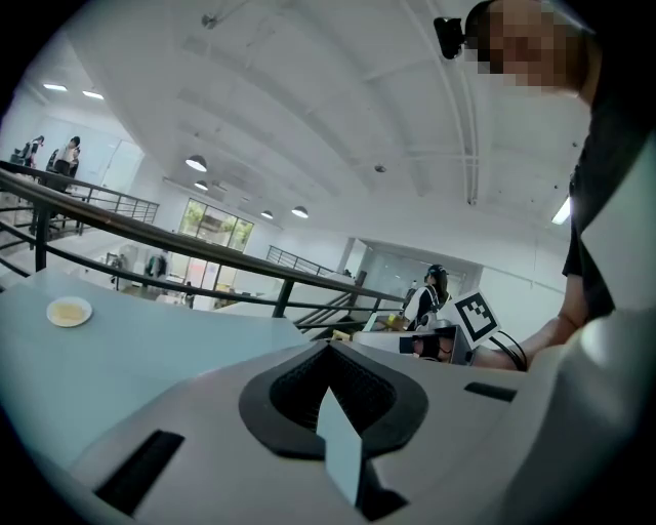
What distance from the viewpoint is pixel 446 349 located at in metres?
0.140

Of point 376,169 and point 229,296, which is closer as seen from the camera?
point 229,296

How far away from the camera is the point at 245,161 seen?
4.059 meters

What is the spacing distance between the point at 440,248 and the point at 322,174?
3807mm

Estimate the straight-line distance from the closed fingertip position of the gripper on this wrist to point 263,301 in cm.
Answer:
90.4

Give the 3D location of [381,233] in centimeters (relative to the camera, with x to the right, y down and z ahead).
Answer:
(147.1, -80.1, 397.2)

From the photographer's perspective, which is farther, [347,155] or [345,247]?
[345,247]

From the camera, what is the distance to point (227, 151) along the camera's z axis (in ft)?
11.832

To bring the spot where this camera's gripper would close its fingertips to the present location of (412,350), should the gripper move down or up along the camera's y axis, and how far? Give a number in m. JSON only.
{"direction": "down", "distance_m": 0.050}

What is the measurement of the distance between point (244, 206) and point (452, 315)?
292.50 inches

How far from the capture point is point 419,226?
331.4 cm

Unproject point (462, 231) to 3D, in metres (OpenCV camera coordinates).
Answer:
(2.873, -0.676, 2.624)

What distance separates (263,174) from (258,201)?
1.877m

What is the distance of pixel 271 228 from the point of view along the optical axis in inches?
260.82

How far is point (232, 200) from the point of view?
5582mm

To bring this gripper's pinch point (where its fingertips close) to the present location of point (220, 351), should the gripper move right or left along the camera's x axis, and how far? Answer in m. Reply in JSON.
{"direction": "left", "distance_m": 0.357}

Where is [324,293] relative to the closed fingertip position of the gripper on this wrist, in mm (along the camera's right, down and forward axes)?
(-64, 648, 3376)

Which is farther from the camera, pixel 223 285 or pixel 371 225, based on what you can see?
pixel 223 285

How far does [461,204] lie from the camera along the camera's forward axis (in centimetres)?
268.6

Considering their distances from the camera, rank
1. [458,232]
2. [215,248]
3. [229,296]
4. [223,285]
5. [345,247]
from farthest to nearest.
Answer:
[223,285], [345,247], [458,232], [229,296], [215,248]

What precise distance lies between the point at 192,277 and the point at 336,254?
6191 mm

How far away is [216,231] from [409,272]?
7.731m

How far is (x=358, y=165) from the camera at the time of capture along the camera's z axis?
10.891 ft

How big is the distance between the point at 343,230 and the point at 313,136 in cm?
276.4

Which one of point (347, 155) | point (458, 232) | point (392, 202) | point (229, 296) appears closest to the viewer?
point (229, 296)

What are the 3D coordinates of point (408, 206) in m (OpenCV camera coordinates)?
(2.093, -1.453, 3.578)

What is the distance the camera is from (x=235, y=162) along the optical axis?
426.9 cm
